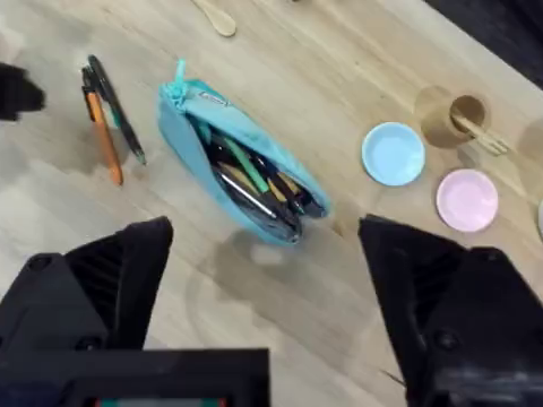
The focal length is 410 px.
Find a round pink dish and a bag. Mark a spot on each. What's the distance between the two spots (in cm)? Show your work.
Round pink dish: pixel (467, 197), depth ≈ 52.1 cm
Bag: pixel (259, 182), depth ≈ 46.9 cm
Gap across the image ≈ 26.2 cm
Depth gap = 52.1 - 46.9 = 5.2 cm
Straight-line distance = sqrt(gap across the image^2 + depth gap^2) = sqrt(26.2^2 + 5.2^2) = 26.7 cm
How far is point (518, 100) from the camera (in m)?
0.539
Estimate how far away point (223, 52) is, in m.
0.517
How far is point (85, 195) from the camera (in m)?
0.497
